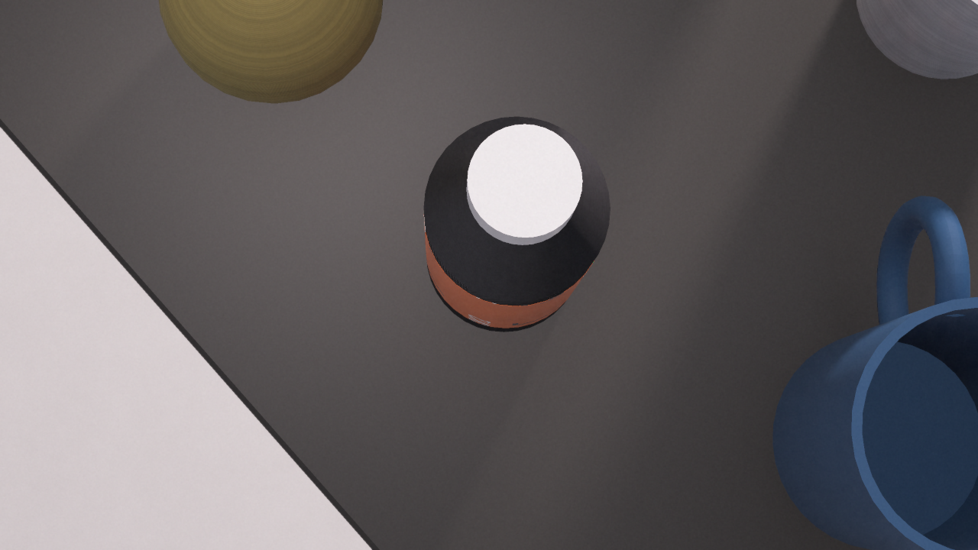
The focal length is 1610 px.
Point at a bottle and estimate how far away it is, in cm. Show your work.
Position in the image: (513, 221)
Endpoints: (433, 168), (584, 274)
Apparent span = sqrt((584 - 433)^2 + (274 - 168)^2) = 184 px
Physical span: about 5.2 cm
Distance = focal length * physical span / apparent span = 1610 * 5.2 / 184 = 45.5 cm
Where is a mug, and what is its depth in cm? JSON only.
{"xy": [898, 408], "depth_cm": 54.6}
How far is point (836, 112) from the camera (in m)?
0.563
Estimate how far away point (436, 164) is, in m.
0.459
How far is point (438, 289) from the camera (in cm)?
53.3
